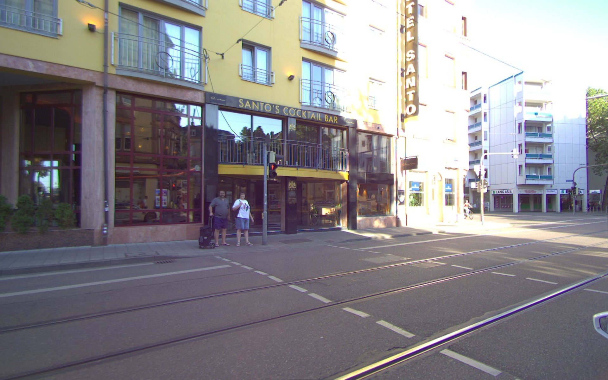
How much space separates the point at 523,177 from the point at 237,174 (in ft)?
142

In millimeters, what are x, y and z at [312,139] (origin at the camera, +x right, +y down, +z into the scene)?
(309, -2412, 14880)

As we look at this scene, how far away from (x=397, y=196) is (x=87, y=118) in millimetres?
14565

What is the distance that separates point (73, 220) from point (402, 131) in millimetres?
15586

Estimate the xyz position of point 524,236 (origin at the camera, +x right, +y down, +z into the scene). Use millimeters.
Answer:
(8848, 1700, 12628)

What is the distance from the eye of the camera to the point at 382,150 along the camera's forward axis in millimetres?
17429

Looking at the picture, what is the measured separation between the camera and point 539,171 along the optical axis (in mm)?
44282

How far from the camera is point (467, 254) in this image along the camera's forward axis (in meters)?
8.54

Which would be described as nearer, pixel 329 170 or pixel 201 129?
pixel 201 129

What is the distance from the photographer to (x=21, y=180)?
1052cm

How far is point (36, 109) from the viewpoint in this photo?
12.5 m

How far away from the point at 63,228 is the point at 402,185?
15352mm

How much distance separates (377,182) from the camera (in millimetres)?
18081

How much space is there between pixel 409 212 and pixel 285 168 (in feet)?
29.7

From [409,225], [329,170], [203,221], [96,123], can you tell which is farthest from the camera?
[409,225]

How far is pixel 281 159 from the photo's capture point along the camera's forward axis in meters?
13.0

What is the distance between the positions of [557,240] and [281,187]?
10.5 meters

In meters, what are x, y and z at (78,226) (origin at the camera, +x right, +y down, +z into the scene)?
(-7.13, 1.03, 9.76)

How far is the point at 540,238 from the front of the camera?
11.7 meters

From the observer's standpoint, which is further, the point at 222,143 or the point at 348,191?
the point at 348,191

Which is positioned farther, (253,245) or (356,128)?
(356,128)

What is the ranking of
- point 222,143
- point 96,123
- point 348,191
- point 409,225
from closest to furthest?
point 96,123, point 222,143, point 348,191, point 409,225

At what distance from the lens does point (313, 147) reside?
13.9 metres
